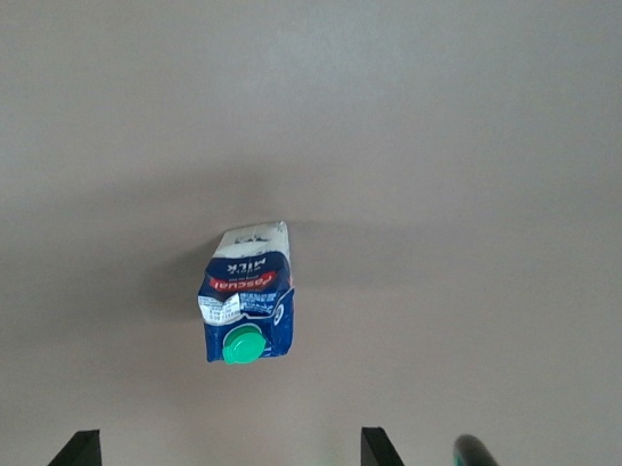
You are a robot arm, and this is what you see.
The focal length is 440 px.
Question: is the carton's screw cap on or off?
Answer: The cap is on.

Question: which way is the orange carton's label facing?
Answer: Carton is blue and white, not orange

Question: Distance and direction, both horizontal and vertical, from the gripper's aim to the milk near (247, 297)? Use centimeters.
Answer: Right 0.3 cm, up 2.2 cm

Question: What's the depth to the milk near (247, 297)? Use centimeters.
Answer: 34.0 cm

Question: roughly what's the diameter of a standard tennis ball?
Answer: about 6.7 cm

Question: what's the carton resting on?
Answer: a plain greyish surface

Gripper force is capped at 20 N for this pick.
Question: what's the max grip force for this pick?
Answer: 20 N

